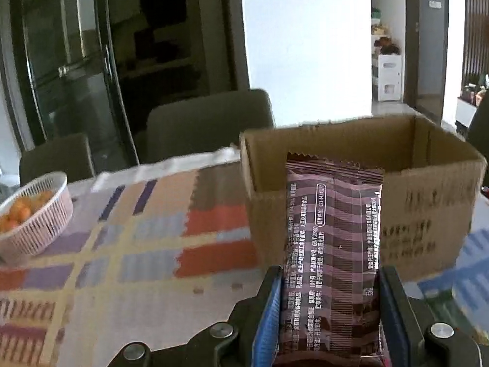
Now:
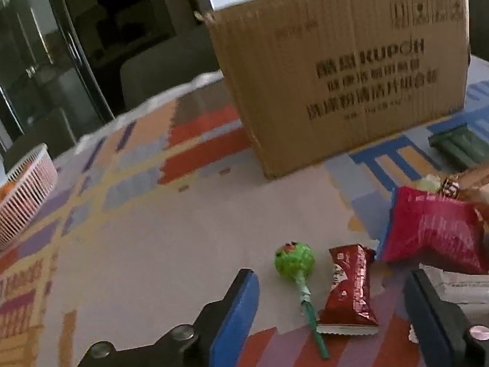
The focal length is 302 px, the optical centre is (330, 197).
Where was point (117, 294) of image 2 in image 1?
out of view
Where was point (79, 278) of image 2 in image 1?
[94, 342]
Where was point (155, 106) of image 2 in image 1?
[176, 169]
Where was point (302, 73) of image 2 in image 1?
hidden
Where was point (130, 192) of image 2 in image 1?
[147, 272]
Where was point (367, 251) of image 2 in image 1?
out of view
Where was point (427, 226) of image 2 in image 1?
out of view
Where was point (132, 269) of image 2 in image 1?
hidden
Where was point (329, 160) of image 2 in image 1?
hidden
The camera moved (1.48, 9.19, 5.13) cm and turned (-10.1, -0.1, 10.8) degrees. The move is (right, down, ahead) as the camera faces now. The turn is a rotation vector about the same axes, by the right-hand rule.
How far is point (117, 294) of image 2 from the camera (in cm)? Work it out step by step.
In image 1: out of view, so can't triangulate
Depth: about 20.7 cm
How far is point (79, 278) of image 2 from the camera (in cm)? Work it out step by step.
In image 1: (94, 342)
Lens distortion: too large to triangulate
Depth: about 22.7 cm
